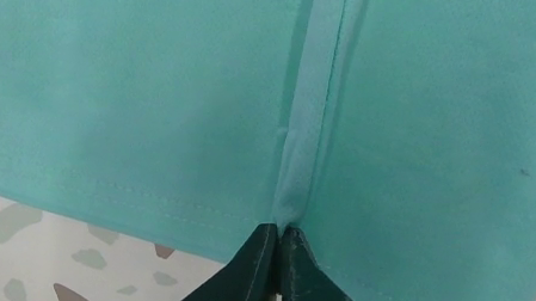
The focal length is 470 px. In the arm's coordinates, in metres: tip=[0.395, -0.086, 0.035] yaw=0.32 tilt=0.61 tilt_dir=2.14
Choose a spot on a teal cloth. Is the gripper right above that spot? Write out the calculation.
Teal cloth: at (387, 60)
Where the gripper would land: (292, 213)
Offset right in the image ~ 0.031 m
Offset up in the image ~ 0.054 m
Image right, in the arm's axes = (cos(yaw), sin(yaw)) = (cos(0.32), sin(0.32)) = (0.949, 0.315)
Image up, in the arm's axes = (-sin(yaw), cos(yaw)) = (-0.315, 0.949)
Move = offset right * image right + offset up * image up = 0.031 * (0.949, 0.315) + 0.054 * (-0.315, 0.949) = (0.012, 0.061) m
Goal = tip + move = (0.395, -0.086) + (0.012, 0.061) = (0.407, -0.025) m
Distance to move = sqrt(0.012**2 + 0.061**2) = 0.062 m
Lined up (within 0.02 m)? 0.062 >= 0.02, so no
